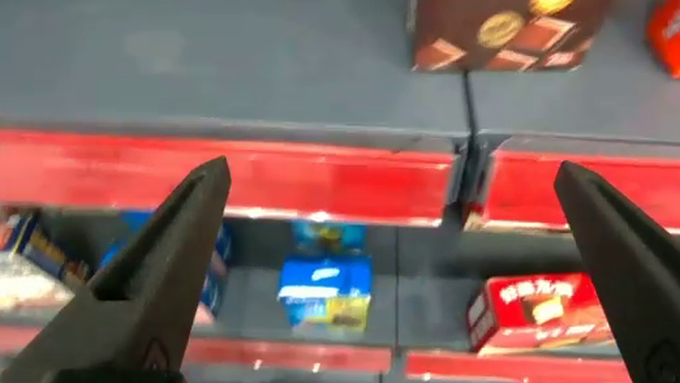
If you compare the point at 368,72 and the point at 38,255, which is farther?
the point at 38,255

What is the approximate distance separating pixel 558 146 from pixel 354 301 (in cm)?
32.6

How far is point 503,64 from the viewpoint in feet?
0.719

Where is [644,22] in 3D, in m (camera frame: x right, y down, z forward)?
(0.185, -0.103, 0.243)

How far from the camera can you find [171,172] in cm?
21.7

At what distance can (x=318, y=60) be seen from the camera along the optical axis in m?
0.233

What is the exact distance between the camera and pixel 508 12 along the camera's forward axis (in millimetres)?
194

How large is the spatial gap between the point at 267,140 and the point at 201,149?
0.032 m

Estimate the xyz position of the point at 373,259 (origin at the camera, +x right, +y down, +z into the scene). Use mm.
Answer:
(49, 99, 618)

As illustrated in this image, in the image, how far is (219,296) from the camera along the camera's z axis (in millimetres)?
587

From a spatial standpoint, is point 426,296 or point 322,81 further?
point 426,296

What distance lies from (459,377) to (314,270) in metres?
0.265

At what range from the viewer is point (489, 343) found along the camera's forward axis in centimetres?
50.0

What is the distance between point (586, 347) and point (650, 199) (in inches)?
16.49

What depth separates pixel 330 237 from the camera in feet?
1.907

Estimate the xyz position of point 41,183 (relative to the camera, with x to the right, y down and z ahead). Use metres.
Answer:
(-0.153, -0.004, 0.226)

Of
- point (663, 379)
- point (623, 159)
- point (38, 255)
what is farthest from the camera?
point (38, 255)

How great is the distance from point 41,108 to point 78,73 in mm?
27

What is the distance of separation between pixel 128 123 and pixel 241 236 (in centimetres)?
44.4

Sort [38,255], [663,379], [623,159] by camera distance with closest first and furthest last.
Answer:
[663,379] < [623,159] < [38,255]

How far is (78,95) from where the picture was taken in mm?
222

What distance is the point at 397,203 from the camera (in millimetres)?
215
